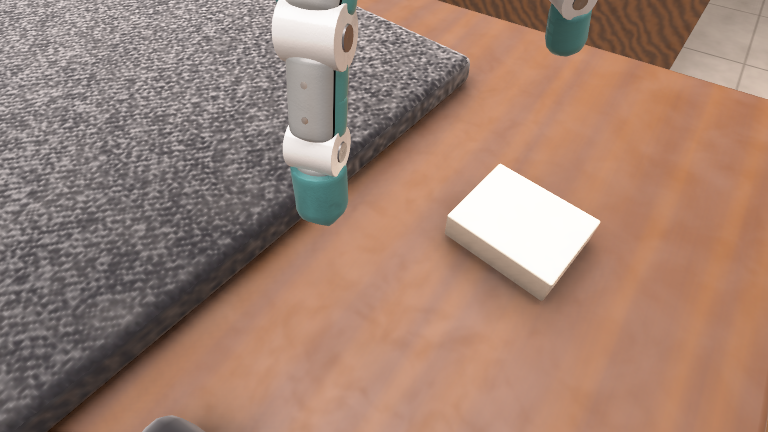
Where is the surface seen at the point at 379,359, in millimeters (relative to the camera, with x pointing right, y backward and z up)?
(-3, -329, -109)

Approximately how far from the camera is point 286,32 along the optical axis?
111mm

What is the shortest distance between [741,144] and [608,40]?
1.40 m

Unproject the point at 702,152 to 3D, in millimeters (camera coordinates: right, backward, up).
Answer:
(323, -441, 64)

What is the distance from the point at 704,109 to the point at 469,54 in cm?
26.9

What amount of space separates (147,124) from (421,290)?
32.2cm

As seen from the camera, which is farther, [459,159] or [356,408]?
[459,159]

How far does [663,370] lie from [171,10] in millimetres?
665

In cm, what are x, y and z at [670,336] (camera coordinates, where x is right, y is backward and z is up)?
(21.9, -33.2, -9.2)

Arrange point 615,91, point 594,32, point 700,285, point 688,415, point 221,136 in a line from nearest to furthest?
point 688,415 → point 700,285 → point 221,136 → point 615,91 → point 594,32

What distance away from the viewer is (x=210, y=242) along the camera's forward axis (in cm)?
35.4

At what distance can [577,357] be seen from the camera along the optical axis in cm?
32.5

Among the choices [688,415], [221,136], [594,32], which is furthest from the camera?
[594,32]

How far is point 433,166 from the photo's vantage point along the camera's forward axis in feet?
1.45

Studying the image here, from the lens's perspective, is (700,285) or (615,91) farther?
(615,91)

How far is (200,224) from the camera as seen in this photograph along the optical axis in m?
0.36

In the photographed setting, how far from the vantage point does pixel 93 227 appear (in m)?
0.37

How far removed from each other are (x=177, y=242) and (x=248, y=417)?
5.87 inches

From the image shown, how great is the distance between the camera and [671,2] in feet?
4.69

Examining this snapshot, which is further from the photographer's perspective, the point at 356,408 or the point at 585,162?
the point at 585,162

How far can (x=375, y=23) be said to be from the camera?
21.06 inches

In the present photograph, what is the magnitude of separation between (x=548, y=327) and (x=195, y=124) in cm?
37.9

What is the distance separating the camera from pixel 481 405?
1.010ft
